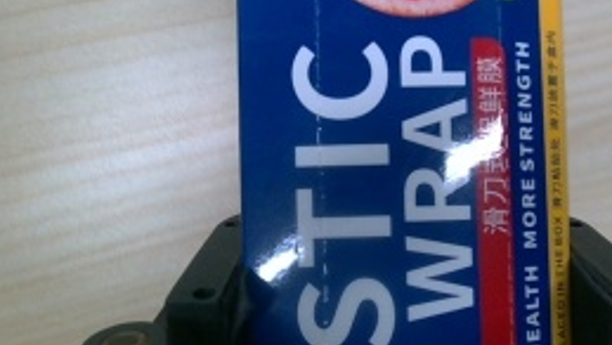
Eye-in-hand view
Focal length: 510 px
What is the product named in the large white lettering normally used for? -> Covering and wrapping food
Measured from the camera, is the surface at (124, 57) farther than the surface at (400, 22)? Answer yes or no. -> Yes.
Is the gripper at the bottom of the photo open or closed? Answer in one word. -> Open
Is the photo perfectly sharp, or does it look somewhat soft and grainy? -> It looks somewhat soft and grainy, with bright glare on the shiny surface.
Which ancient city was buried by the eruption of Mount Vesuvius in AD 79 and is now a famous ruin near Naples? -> Pompeii
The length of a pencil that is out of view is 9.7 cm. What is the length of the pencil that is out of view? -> The pencil is 9.7 cm long.
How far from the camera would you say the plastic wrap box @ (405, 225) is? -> 7.9 centimetres.
